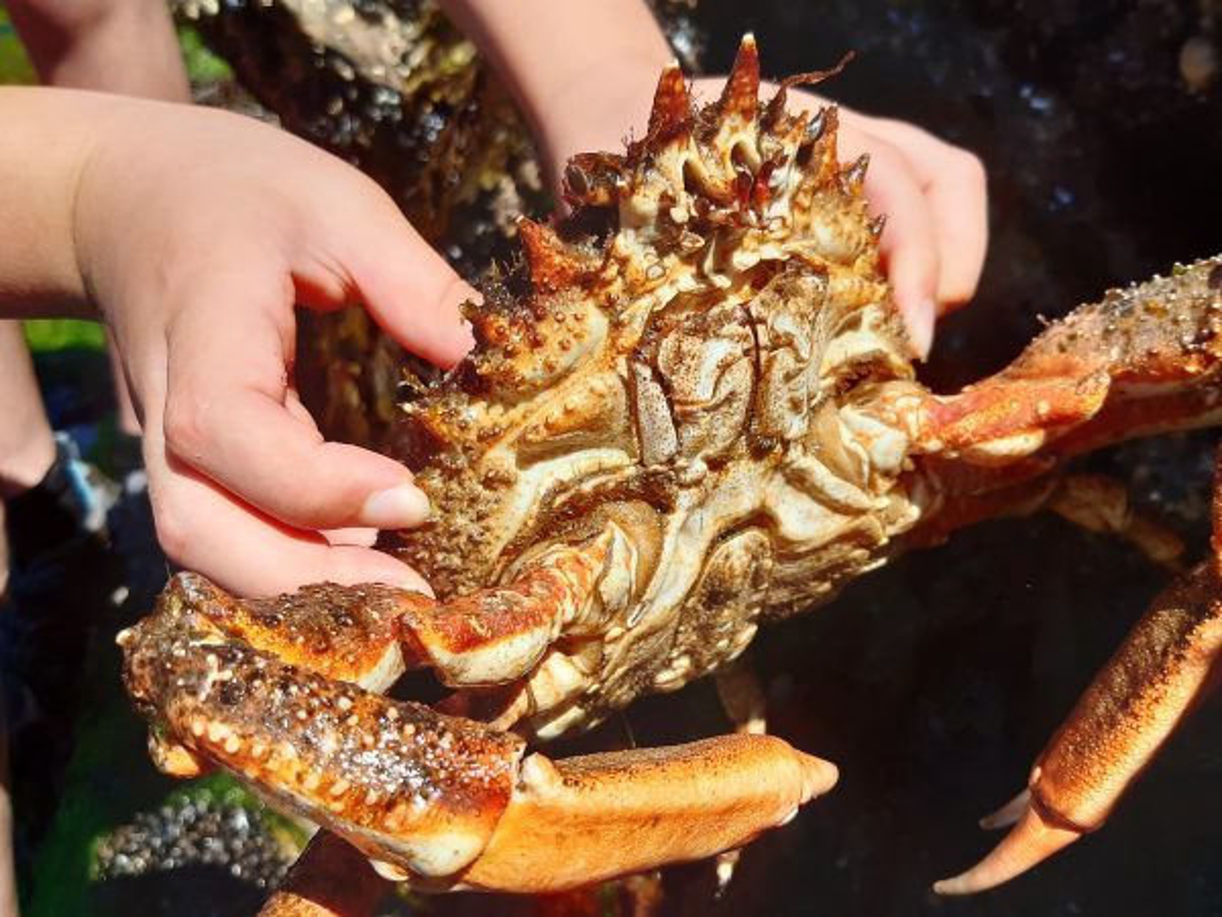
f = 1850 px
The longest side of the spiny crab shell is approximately 12 centimeters.
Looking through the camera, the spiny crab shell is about 31 centimeters away.
